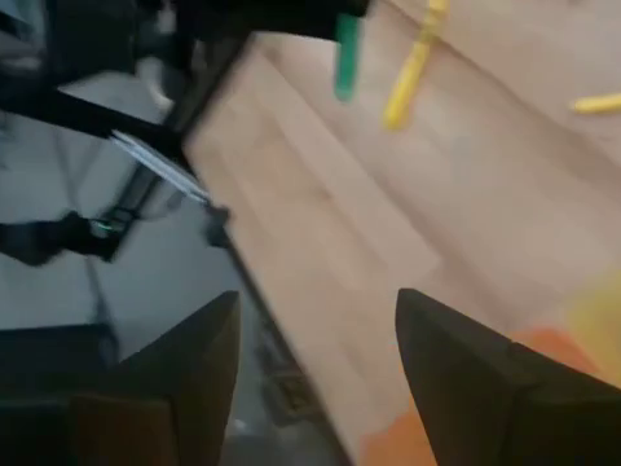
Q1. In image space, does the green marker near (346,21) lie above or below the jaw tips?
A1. Above

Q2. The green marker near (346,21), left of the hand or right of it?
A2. Right

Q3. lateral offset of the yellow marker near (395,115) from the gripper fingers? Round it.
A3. 10 cm to the right

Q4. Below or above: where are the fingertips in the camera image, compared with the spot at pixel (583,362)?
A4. Above

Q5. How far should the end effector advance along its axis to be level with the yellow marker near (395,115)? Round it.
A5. Roughly 34 cm

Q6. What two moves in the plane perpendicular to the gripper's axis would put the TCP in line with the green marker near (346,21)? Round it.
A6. 2 cm to the right; 8 cm up

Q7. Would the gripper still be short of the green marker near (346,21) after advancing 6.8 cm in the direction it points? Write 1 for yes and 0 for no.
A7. 1

